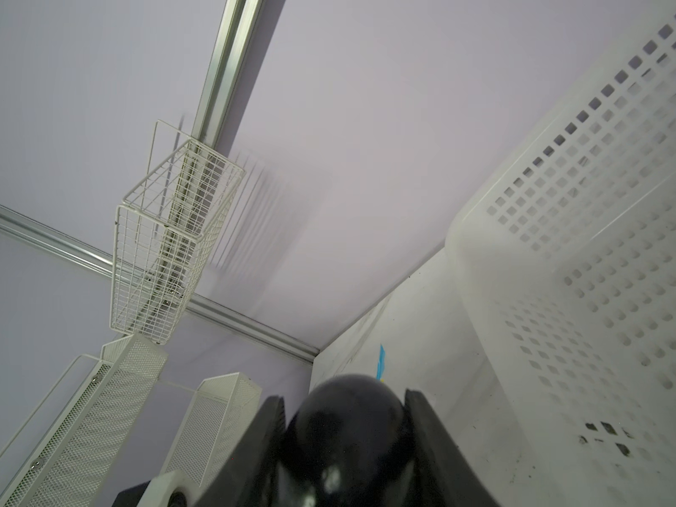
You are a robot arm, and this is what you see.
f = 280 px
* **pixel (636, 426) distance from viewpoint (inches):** 7
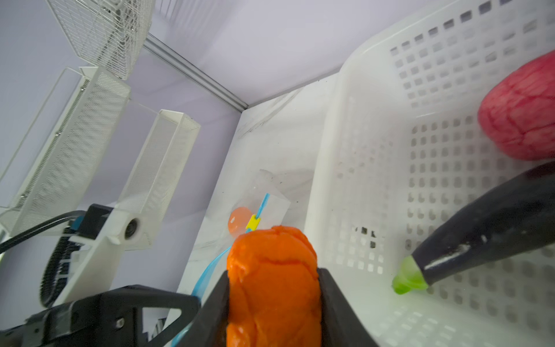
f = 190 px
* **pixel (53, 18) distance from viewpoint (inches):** 18
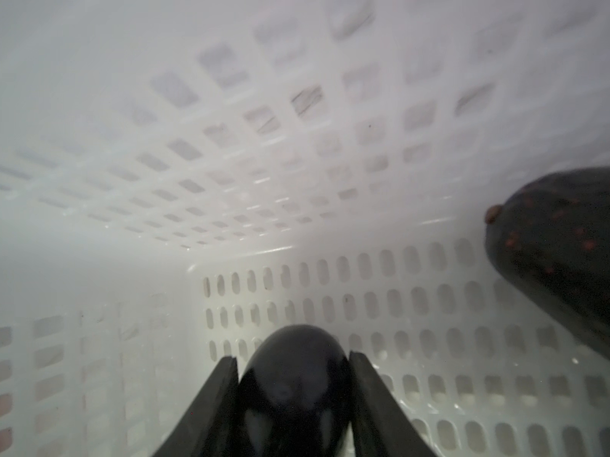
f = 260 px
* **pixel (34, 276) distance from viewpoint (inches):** 3
